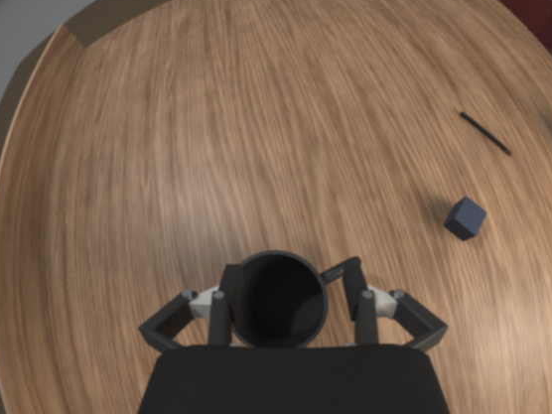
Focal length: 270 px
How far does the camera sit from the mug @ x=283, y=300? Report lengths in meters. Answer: Around 0.255m
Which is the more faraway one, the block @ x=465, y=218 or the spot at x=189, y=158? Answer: The spot at x=189, y=158
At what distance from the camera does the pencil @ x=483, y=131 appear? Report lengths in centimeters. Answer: Around 26.6cm
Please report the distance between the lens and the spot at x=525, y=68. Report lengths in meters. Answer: Around 0.290m
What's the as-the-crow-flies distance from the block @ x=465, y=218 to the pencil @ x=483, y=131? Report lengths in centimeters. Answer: Around 14.7cm
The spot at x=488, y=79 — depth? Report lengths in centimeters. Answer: Around 29.4cm
